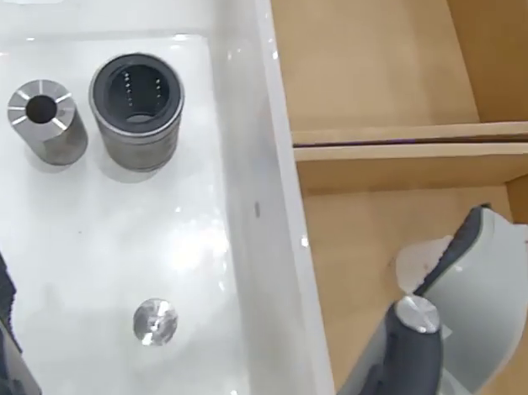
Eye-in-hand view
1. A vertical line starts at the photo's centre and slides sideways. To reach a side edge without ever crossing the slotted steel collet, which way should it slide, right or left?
Right.
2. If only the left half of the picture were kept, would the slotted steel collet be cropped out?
No.
